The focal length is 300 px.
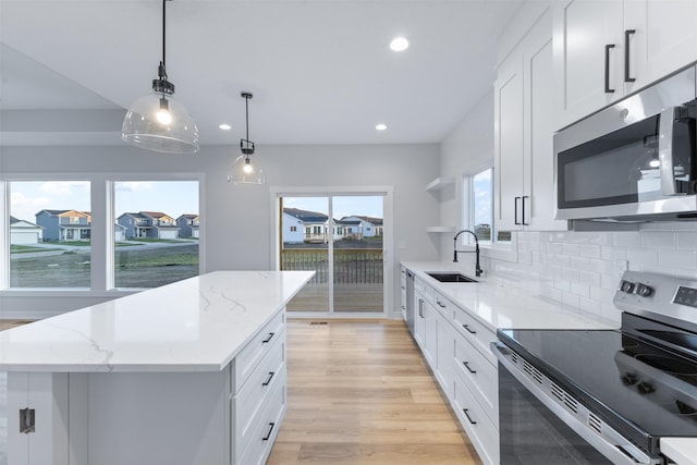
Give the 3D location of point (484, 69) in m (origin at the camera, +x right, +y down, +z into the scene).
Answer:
(1.12, -1.34, 2.50)

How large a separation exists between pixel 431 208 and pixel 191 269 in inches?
154

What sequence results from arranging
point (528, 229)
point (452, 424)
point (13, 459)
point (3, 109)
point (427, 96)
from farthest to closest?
point (3, 109) → point (427, 96) → point (452, 424) → point (528, 229) → point (13, 459)

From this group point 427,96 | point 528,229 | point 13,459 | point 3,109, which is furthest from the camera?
point 3,109

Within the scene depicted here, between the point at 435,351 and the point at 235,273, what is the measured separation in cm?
207

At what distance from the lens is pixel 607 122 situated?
3.39ft

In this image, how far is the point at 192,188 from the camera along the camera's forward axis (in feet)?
15.6

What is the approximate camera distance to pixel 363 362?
315 centimetres

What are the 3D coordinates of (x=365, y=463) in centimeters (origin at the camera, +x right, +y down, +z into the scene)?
(10, 137, 180)

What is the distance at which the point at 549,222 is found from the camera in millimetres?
1455

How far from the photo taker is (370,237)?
15.8 ft

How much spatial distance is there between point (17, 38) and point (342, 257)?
12.8 feet

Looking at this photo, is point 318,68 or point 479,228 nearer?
point 318,68

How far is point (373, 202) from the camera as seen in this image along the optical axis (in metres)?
4.78

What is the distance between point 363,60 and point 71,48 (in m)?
2.14

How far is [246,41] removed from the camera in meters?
2.13

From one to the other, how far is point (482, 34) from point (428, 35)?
0.36m

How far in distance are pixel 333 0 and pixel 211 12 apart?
0.75m

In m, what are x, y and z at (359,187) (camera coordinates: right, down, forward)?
(0.18, -0.68, 4.66)

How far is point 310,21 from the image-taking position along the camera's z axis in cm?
193

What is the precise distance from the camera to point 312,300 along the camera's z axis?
488cm

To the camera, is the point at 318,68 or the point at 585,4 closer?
the point at 585,4

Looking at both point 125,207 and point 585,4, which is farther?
point 125,207
